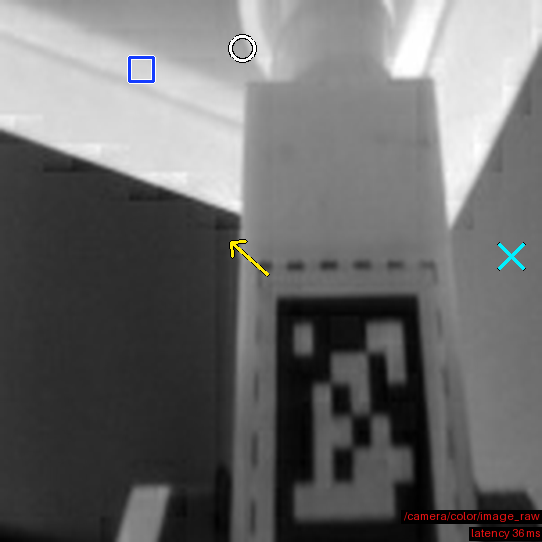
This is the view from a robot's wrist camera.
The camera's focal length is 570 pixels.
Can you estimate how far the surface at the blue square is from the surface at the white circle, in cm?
2.4 cm.
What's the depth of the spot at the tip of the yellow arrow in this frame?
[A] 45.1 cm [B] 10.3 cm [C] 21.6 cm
[C] 21.6 cm
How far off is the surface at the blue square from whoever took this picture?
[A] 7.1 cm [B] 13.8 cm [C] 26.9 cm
[B] 13.8 cm
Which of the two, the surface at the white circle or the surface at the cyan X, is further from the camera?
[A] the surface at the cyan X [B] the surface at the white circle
[A] the surface at the cyan X
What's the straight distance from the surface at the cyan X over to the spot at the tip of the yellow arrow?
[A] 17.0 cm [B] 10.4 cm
[B] 10.4 cm
